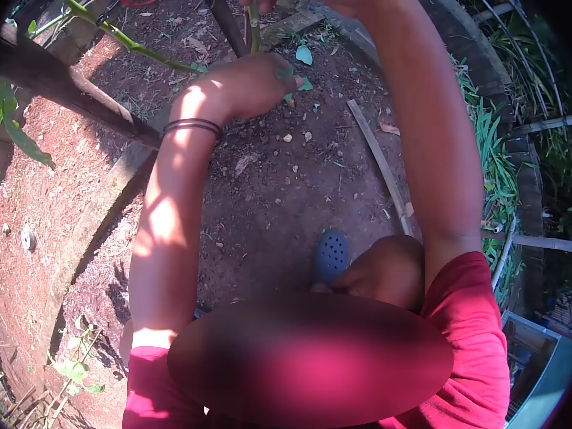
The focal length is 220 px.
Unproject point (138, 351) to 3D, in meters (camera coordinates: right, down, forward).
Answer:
(-0.152, 0.142, 0.156)

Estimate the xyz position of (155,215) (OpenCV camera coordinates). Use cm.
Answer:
(-10.9, 0.1, 16.0)

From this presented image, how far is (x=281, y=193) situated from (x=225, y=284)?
0.330 m

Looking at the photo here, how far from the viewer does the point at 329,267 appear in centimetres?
65.2

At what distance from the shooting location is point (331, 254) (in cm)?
66.1

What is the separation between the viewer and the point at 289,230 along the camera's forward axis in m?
0.677

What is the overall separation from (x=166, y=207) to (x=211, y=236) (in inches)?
18.92

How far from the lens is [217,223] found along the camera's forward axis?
2.045 ft

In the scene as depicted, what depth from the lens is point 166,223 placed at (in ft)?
0.534

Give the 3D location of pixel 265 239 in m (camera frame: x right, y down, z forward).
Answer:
(-0.062, 0.076, 0.660)

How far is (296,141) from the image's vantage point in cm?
63.1

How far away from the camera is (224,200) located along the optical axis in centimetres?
61.9

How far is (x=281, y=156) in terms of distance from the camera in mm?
632

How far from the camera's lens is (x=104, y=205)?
460 millimetres

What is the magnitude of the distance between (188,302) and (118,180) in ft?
1.509
